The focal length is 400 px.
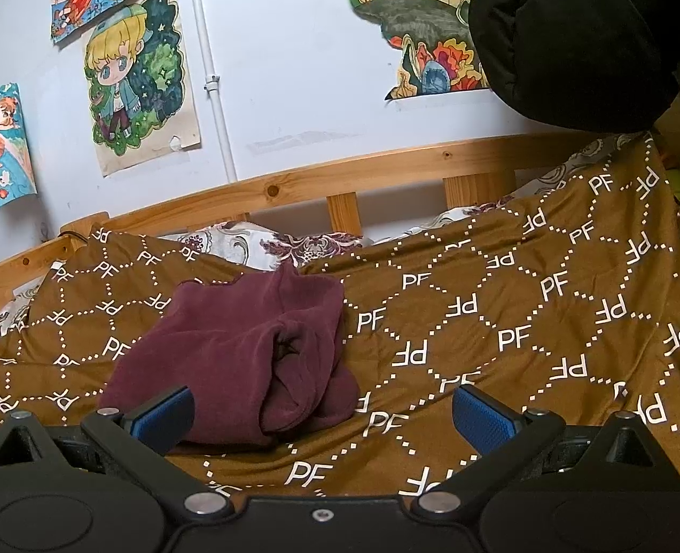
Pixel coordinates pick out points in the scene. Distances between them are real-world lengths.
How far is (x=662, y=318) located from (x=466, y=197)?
40.0cm

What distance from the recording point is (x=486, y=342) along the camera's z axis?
36.4cm

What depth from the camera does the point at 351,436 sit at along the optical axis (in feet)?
1.003

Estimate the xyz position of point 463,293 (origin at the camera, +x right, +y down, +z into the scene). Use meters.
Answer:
(0.131, 0.017, 0.412)

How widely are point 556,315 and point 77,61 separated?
3.332 ft

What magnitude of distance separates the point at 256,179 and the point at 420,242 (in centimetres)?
31.3

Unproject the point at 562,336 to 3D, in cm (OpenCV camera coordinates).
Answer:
(20.3, 5.2, 32.1)

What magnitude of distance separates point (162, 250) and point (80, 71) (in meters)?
0.542

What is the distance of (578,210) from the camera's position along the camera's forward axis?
39.6 centimetres

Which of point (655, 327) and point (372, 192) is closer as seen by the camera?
point (655, 327)

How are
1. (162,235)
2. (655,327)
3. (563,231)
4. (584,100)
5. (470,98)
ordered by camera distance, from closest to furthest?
(655,327) → (584,100) → (563,231) → (470,98) → (162,235)

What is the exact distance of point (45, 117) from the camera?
28.28 inches

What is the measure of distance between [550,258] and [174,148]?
26.82 inches

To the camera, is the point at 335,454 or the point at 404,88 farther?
the point at 404,88

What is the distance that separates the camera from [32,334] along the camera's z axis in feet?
1.320

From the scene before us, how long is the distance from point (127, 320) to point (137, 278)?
0.270ft

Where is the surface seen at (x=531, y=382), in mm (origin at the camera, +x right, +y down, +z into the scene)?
(159, 86, 294)

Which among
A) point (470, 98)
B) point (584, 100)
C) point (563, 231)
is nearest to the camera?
point (584, 100)

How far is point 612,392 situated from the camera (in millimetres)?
230

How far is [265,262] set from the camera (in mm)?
611

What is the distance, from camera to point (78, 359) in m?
0.412

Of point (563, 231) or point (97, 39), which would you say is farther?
point (97, 39)

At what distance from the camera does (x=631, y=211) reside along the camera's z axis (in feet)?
1.102
